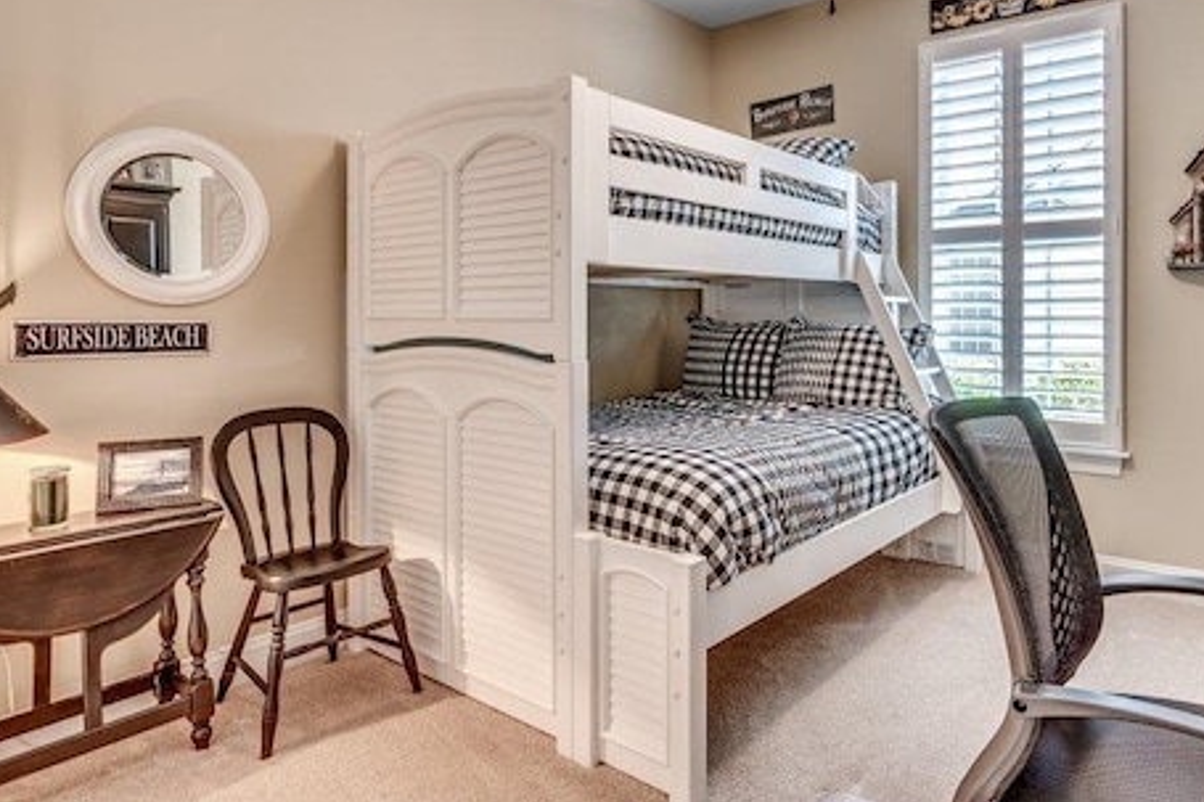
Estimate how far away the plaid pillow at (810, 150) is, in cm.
349.4
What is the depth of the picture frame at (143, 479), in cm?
214.8
